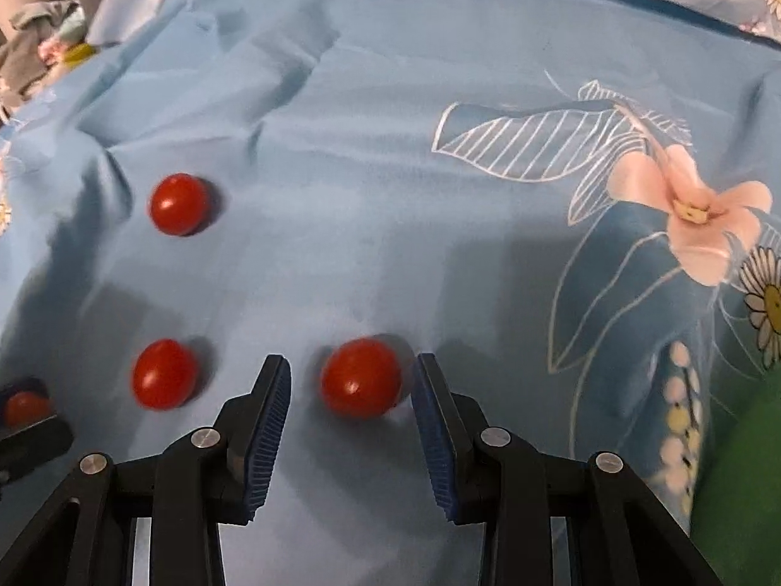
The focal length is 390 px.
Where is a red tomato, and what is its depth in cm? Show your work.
Pixel: (361, 377)
Opposite edges: (321, 378), (401, 378)
Apparent size = 401 - 321 = 80 px
Real size ≈ 2.6 cm
Depth = focal length * real size / apparent size = 390 * 2.6 / 80 = 12.7 cm
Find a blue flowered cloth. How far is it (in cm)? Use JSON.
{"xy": [463, 146], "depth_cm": 15.4}
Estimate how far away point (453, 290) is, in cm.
14.7
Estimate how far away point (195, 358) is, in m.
0.151
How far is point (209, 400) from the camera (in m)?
0.140
